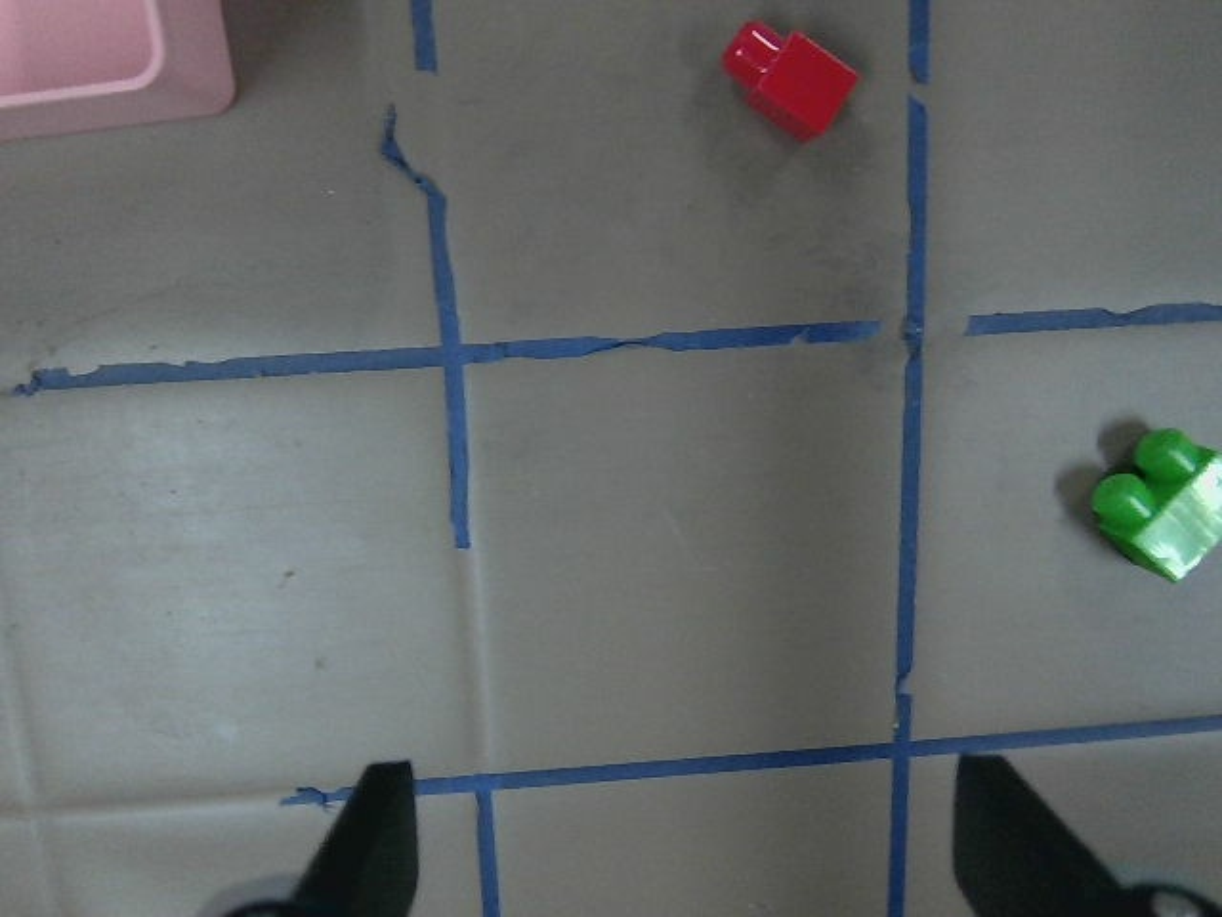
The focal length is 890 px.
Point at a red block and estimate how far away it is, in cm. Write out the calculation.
Position in the image: (799, 85)
Edges: (736, 39), (838, 113)
Apparent span = √((838 − 736)² + (113 − 39)²) = 126 px
True span ≈ 5.7 cm
Distance from the camera = focal length × true span ÷ apparent span = 890 × 5.7 ÷ 126 = 40.3 cm
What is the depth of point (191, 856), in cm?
49.6
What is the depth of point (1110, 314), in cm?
46.2
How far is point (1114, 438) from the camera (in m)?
0.476
